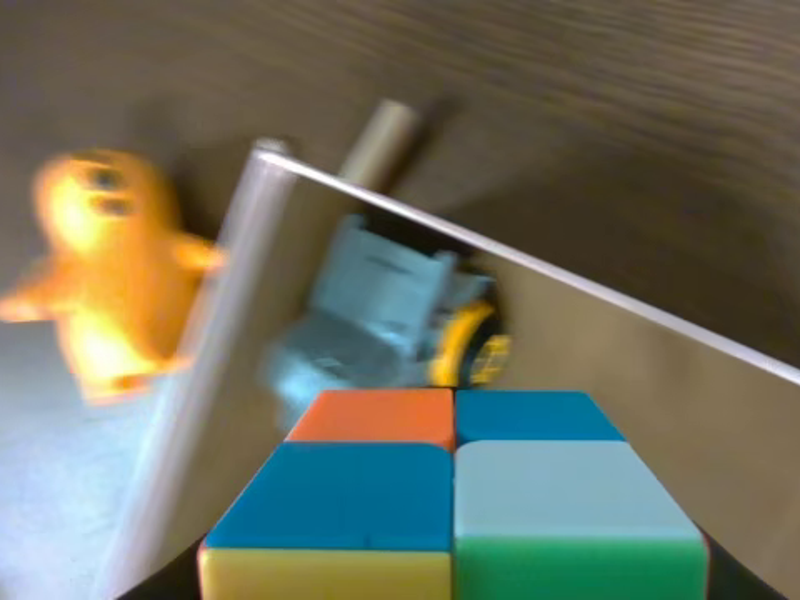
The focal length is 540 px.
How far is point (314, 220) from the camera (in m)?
0.189
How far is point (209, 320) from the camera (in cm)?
18.3
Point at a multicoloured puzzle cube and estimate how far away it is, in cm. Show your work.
Location: (530, 517)
Endpoints: (242, 494), (667, 494)
Apparent size = 667 - 242 = 425 px
Real size: about 5.2 cm
Distance from the camera = focal length * real size / apparent size = 540 * 5.2 / 425 = 6.6 cm
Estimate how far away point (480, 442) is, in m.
0.080
